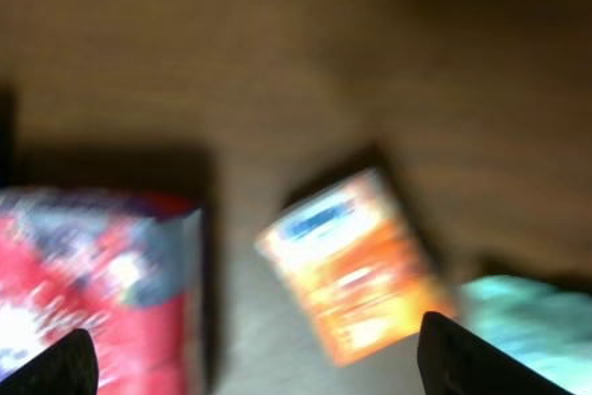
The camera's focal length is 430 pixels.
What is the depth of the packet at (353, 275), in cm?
18.2
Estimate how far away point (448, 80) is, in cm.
18.9
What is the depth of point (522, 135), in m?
0.185
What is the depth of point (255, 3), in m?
0.205
